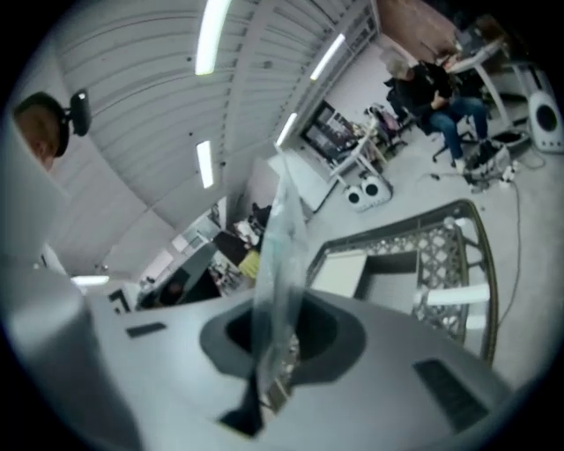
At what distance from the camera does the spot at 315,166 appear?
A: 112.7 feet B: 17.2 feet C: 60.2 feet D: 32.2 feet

B

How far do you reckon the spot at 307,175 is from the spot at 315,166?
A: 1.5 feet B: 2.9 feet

B

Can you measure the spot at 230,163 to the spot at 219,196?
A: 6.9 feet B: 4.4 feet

B

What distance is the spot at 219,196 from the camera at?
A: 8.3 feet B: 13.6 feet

B

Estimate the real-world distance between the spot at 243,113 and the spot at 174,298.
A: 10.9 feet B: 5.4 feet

A

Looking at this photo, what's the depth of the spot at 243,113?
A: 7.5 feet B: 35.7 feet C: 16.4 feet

A

